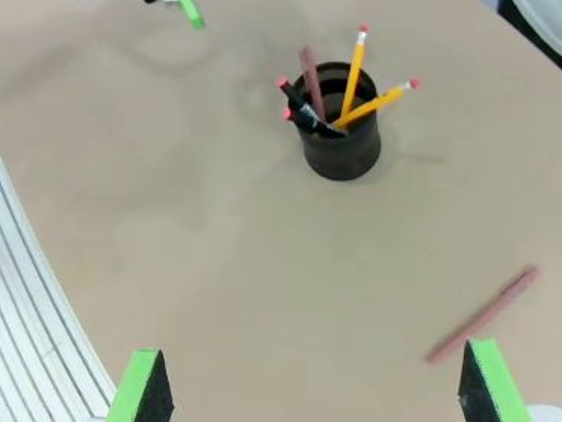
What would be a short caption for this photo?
Gripper above a table with a black pencil cup
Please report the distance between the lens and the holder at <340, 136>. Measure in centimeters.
about 48.4 centimetres
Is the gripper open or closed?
Open.
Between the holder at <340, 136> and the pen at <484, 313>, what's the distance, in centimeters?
about 21.6 centimetres
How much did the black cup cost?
Can't tell from the photo.
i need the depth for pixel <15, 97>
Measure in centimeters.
about 70.5 centimetres
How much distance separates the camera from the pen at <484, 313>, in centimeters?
about 49.1 centimetres
